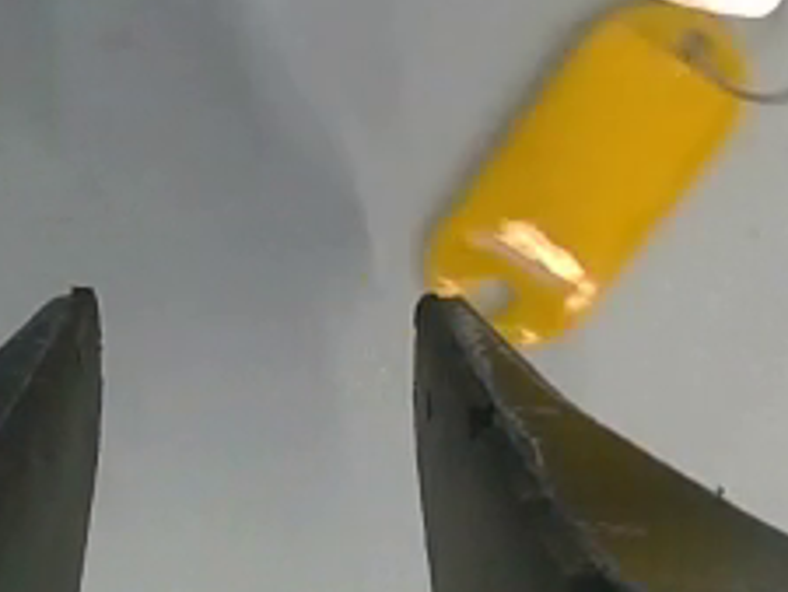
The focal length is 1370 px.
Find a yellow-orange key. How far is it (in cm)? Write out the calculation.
Position in the image: (600, 152)
Edges: (523, 112), (656, 221)
Apparent span = √((656 - 523)² + (221 - 112)²) = 172 px
True span ≈ 2.1 cm
Depth = focal length × true span / apparent span = 1370 × 2.1 / 172 = 16.7 cm
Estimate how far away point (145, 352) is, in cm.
17.6
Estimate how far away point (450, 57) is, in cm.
16.3
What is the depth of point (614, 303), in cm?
17.3
